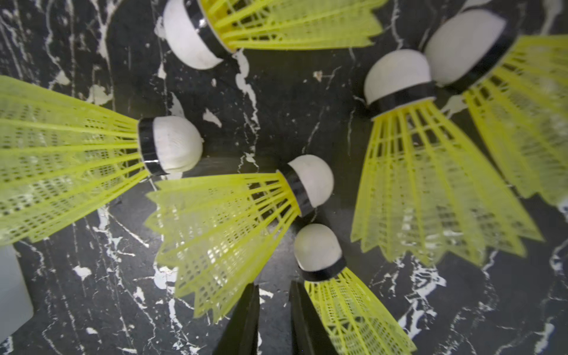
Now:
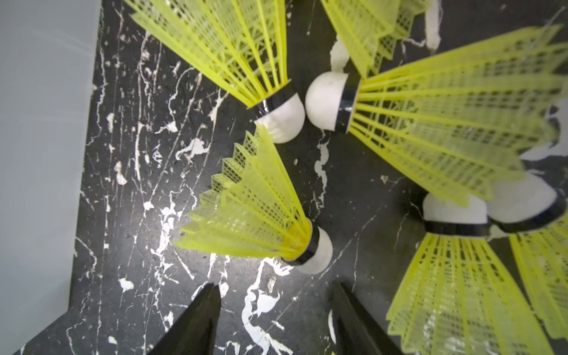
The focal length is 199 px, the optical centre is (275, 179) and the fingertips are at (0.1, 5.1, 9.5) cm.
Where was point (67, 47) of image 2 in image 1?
out of view
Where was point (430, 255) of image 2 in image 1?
[379, 142]
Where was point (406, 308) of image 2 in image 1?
[374, 215]
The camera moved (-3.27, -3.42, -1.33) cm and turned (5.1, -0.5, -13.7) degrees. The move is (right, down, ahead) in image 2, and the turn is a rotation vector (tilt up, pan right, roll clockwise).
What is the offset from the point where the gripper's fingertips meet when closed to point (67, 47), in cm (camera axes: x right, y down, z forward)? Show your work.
In image 1: out of view, so can't triangulate
Estimated depth ≈ 10.2 cm
Right of the camera ≈ -10.7 cm
Down from the camera ≈ -6.4 cm
From the fingertips = (right, down, depth) − fingertips = (-10.7, -6.4, 10.2) − (0.1, 5.1, 9.5) = (-10.8, -11.5, 0.7) cm
Is that point where the fingertips would close? no
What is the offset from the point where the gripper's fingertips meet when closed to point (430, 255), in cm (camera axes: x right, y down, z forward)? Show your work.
In image 1: (379, 142)
Lens distortion: small, but non-square pixels can throw off triangulation
Estimated depth ≈ 10.7 cm
Right of the camera ≈ 8.4 cm
Down from the camera ≈ 3.8 cm
From the fingertips = (right, down, depth) − fingertips = (8.4, 3.8, 10.7) − (0.1, 5.1, 9.5) = (8.3, -1.3, 1.2) cm
Is that point where the fingertips would close? no
